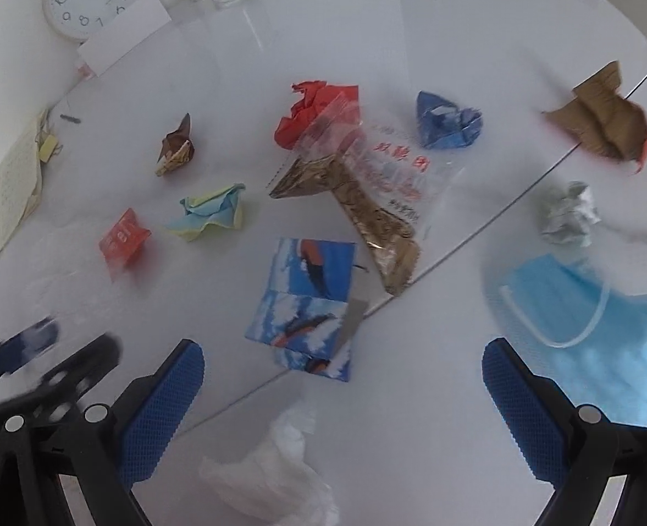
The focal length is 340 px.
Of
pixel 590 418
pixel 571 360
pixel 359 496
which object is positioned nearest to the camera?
pixel 590 418

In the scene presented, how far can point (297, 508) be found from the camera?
0.463 ft

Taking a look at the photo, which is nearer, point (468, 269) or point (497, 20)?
point (468, 269)

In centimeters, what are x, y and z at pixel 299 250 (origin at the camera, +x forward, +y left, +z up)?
(18.1, 1.3, 0.7)

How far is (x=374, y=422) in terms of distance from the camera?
0.579 ft

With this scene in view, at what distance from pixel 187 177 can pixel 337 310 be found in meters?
0.207

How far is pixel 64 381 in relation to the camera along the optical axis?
0.112 metres

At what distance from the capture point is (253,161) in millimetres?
271

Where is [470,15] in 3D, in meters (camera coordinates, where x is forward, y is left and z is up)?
(0.277, -0.161, 0.274)

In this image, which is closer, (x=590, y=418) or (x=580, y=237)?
(x=590, y=418)

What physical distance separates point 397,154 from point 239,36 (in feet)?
1.111

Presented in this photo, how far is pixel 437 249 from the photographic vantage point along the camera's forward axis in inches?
7.95

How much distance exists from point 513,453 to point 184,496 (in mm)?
218

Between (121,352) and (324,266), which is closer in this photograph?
(324,266)

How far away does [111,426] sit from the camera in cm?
6.4

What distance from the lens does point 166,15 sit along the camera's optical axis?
48.1 centimetres

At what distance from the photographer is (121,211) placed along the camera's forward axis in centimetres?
30.3

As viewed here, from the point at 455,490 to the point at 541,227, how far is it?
170 mm

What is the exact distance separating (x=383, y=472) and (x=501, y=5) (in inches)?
18.57

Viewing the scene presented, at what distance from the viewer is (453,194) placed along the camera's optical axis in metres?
0.212

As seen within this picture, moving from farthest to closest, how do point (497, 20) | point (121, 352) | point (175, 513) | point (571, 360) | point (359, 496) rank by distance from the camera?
point (497, 20)
point (121, 352)
point (175, 513)
point (359, 496)
point (571, 360)

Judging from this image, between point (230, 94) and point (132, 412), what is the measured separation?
0.332 m

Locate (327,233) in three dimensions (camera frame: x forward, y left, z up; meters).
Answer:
(0.226, -0.003, 0.020)
